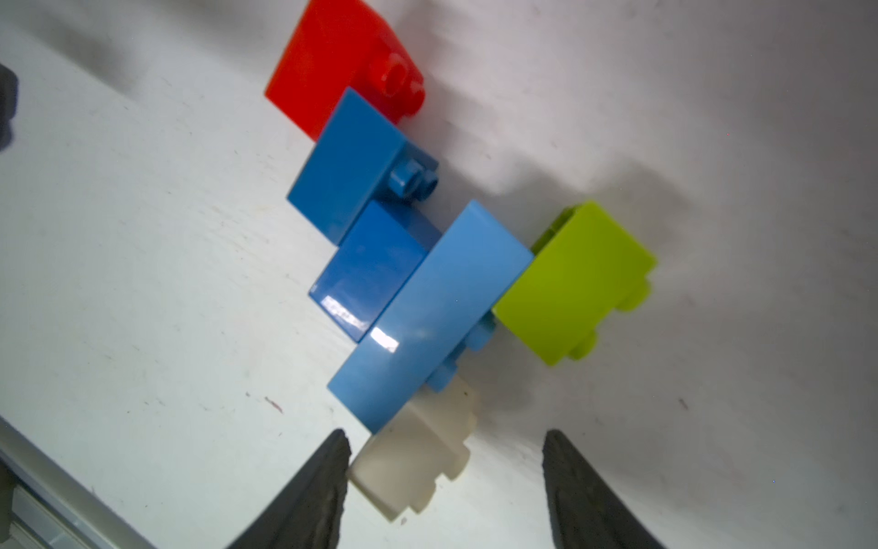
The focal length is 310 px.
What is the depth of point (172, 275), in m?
0.132
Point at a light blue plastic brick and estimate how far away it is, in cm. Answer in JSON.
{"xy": [477, 260], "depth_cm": 7.5}
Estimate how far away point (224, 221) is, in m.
0.122
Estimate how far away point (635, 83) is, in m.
0.086
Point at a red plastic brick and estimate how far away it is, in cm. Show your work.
Location: (345, 50)
Opposite edges: (299, 126), (389, 28)
Size in pixels = √((389 - 299)² + (126 - 28)²) = 133 px
Real size ≈ 3.4 cm
Distance = focal length · real size / size in pixels = 310 · 3.4 / 133 = 7.9 cm
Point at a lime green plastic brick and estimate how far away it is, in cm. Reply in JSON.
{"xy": [586, 273], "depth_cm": 7.2}
